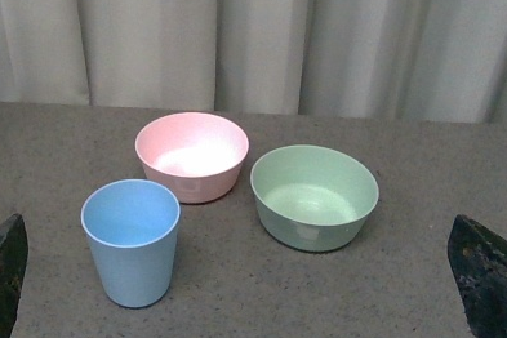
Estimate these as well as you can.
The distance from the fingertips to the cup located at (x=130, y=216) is 35.8 centimetres.
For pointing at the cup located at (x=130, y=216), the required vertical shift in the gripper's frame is down.
